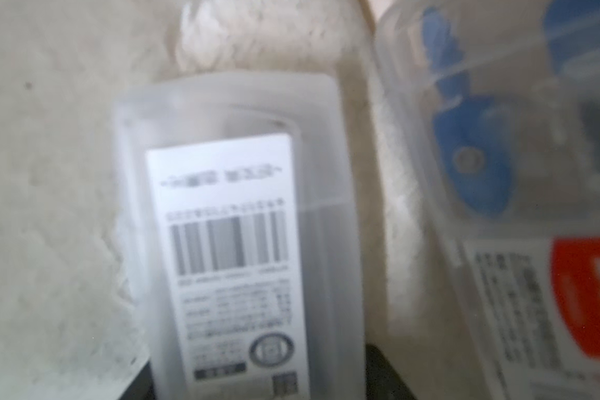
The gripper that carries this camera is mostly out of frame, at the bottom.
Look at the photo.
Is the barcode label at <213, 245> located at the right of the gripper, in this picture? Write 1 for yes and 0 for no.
0
